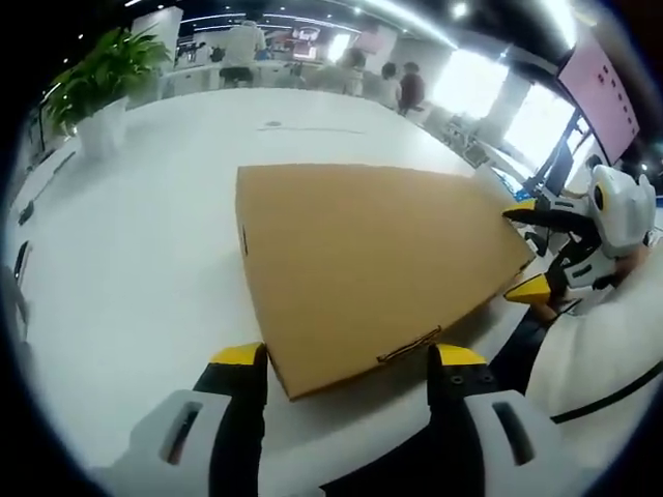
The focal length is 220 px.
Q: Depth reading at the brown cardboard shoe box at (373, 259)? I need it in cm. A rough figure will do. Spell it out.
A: Thirteen centimetres.
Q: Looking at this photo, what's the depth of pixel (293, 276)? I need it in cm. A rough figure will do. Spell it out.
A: Ten centimetres.
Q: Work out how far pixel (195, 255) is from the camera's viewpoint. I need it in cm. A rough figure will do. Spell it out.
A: Nineteen centimetres.
